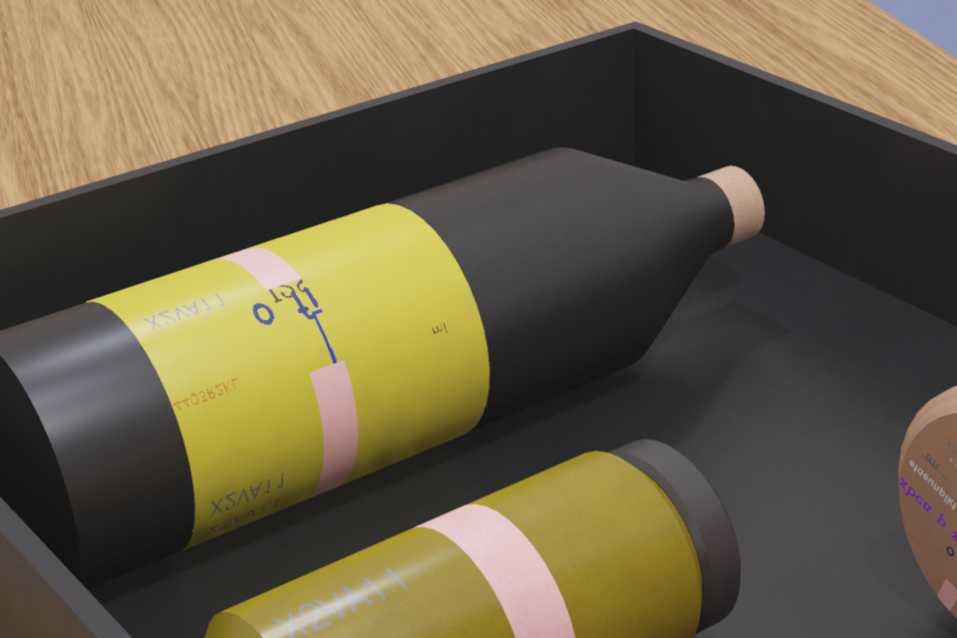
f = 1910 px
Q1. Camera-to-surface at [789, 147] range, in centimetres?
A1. 80.9 centimetres

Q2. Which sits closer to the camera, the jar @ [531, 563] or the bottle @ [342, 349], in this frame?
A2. the jar

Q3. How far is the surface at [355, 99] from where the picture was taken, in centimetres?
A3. 101.2 centimetres

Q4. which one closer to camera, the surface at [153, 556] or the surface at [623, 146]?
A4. the surface at [153, 556]

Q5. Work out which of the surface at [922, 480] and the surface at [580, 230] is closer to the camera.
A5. the surface at [922, 480]

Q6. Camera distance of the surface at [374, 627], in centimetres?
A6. 50.3 centimetres

